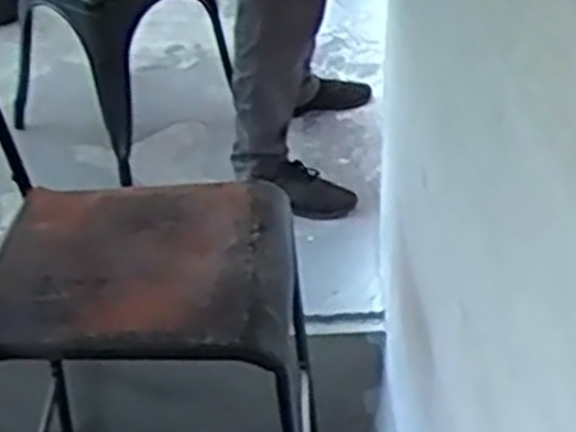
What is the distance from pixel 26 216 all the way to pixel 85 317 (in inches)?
8.54

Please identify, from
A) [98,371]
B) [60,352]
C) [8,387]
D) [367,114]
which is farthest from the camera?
[367,114]

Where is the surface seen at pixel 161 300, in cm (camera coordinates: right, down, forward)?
(-16.8, 11.3, 133.1)

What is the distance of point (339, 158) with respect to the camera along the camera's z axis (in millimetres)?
2157

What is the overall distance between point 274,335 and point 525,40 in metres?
0.53

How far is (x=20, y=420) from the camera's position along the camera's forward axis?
1.79 meters

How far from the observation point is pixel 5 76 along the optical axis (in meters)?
2.62

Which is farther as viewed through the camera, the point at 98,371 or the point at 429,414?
the point at 98,371

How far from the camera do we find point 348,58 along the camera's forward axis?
248.4 cm

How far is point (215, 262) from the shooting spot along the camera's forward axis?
53.03 inches

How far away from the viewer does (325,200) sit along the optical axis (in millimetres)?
2034

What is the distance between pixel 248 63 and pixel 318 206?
319 millimetres

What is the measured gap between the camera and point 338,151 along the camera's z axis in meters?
2.18

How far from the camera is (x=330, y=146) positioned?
2.19 metres

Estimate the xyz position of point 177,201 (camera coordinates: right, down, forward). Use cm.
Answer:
(-16.0, -2.1, 144.4)

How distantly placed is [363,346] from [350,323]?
0.164 feet

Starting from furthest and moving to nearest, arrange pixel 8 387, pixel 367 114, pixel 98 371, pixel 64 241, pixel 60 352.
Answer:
pixel 367 114 → pixel 98 371 → pixel 8 387 → pixel 64 241 → pixel 60 352

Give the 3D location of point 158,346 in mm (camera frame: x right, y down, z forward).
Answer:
(-163, 164, 1261)

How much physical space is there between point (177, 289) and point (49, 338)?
0.18 m

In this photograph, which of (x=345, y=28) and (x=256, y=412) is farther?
(x=345, y=28)

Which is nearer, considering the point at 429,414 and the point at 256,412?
the point at 429,414

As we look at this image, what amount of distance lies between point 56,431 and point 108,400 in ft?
0.52

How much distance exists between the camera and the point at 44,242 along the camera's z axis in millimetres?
1402
